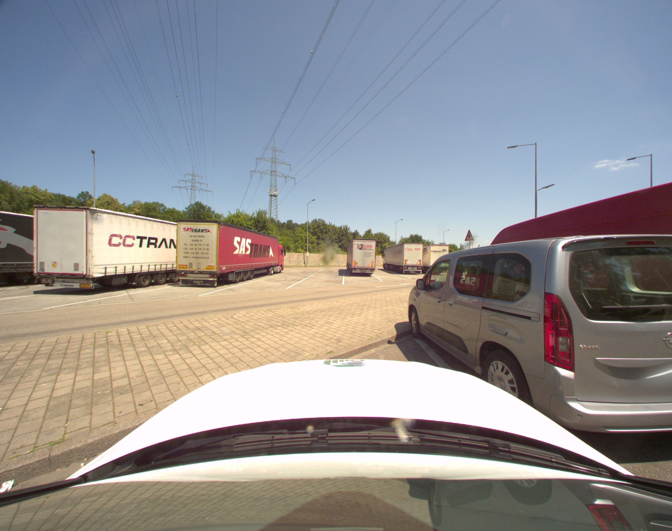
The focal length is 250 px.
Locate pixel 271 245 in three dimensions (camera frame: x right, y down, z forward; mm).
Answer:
(-7058, -1840, 25662)

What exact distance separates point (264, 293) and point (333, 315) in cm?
768

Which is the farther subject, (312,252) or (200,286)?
(312,252)

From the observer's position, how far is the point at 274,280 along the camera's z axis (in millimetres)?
20708

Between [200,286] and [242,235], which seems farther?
[242,235]

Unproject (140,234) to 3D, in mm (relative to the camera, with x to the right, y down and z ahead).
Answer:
(-11307, -1646, 14164)

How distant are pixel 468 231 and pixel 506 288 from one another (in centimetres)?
1590

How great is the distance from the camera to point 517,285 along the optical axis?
2.45m

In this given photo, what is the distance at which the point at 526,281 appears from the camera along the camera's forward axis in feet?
7.38

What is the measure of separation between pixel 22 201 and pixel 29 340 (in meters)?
112

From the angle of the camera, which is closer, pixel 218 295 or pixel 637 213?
pixel 637 213

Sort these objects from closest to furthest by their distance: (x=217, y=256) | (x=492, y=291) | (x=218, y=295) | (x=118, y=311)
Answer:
1. (x=492, y=291)
2. (x=118, y=311)
3. (x=218, y=295)
4. (x=217, y=256)

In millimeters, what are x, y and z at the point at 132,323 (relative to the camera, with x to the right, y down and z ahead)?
(-5282, 1500, 6384)

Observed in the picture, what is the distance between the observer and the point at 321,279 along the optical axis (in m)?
22.8

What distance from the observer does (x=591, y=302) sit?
6.91 ft

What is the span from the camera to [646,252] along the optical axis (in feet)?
7.06

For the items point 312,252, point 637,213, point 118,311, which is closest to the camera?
point 637,213

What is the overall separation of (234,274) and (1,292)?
1043cm

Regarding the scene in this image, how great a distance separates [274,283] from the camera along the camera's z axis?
18.3m

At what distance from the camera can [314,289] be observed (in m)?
15.1

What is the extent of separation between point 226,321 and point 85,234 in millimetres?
10389

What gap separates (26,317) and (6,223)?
10.8 m

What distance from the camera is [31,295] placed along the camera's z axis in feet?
37.4
